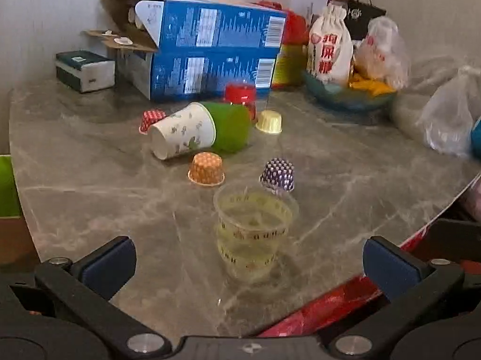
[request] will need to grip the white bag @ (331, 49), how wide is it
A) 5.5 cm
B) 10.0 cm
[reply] B
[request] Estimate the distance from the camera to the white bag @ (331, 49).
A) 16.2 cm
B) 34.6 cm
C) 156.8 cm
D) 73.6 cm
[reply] D
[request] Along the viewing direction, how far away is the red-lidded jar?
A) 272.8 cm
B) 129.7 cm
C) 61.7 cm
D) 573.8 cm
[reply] C
